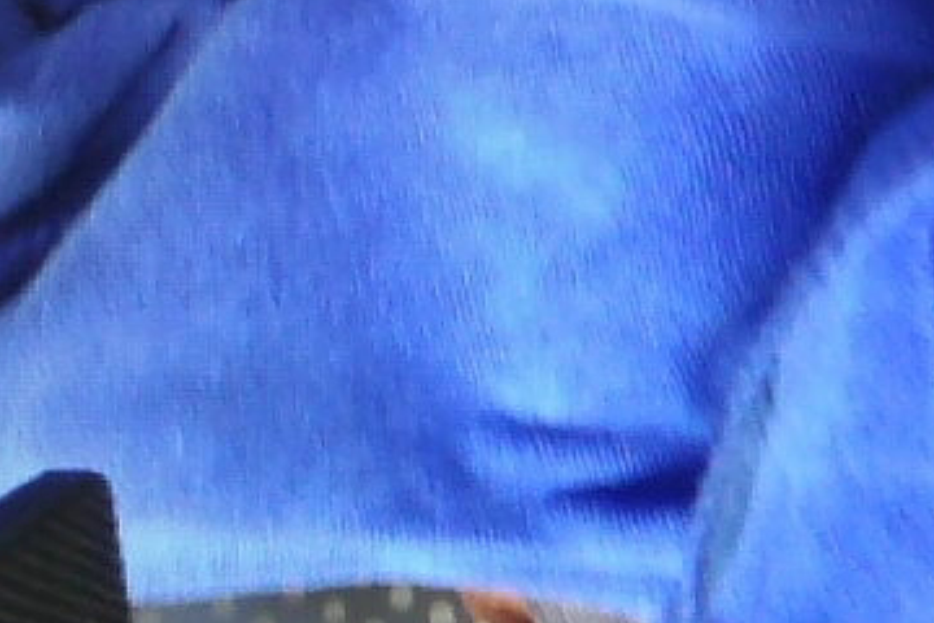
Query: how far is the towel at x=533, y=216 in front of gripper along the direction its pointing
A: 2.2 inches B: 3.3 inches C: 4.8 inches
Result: B
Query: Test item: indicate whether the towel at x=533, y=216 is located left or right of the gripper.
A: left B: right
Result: A
